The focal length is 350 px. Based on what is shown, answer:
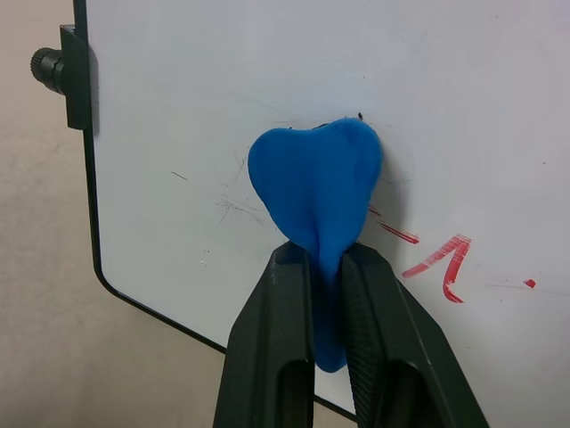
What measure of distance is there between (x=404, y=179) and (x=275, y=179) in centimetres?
3.5

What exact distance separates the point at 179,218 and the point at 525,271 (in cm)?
10.9

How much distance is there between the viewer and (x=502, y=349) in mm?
100

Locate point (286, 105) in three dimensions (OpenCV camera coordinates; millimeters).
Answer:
(2, -31, 101)

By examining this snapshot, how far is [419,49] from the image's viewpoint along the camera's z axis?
8.4 cm

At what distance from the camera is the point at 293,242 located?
9.0 centimetres

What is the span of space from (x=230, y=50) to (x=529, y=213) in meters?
0.09

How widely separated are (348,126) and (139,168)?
3.20 inches

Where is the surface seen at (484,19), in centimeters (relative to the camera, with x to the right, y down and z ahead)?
(4.5, -4.3, 7.7)

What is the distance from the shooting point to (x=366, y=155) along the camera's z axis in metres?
0.09

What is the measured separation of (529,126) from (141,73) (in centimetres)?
11.1

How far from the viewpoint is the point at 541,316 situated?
0.09 metres

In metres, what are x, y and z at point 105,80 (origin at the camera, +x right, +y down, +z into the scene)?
(-0.060, -0.046, 0.120)

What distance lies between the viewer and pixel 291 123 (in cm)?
10.2

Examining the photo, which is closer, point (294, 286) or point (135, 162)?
point (294, 286)

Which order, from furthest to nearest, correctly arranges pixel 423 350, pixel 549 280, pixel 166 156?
pixel 166 156, pixel 549 280, pixel 423 350

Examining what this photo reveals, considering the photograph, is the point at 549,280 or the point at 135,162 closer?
the point at 549,280

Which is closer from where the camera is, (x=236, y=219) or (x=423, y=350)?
(x=423, y=350)

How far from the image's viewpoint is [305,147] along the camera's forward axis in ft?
0.29

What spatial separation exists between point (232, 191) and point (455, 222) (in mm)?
68

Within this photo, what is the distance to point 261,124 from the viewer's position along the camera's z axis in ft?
0.35

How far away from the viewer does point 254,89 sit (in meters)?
0.10

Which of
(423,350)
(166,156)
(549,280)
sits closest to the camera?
(423,350)
